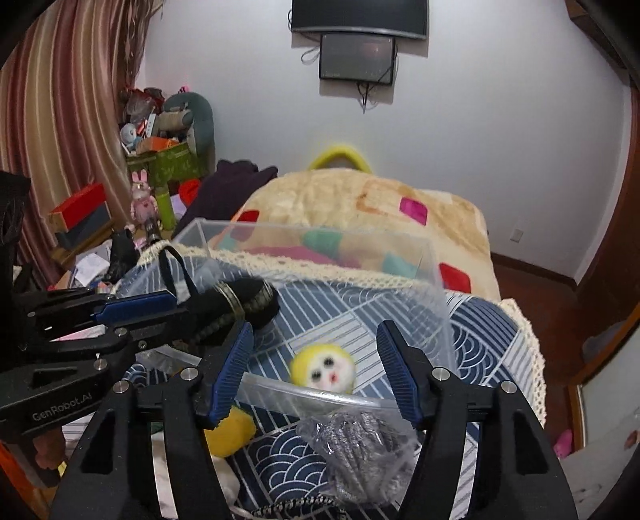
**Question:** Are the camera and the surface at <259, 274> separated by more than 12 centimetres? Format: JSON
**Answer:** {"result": true}

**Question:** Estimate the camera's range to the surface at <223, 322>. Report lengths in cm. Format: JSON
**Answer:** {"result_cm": 15.8}

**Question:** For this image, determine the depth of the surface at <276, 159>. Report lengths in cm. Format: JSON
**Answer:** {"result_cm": 149.9}

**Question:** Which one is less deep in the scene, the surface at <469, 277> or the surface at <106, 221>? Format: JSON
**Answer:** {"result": "surface at <469, 277>"}

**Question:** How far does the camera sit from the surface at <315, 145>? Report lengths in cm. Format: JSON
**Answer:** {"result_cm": 137.6}

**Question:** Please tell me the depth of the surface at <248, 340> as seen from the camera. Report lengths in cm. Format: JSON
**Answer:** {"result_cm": 10.7}

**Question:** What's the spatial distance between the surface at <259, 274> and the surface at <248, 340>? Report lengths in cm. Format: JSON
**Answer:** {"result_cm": 19.4}

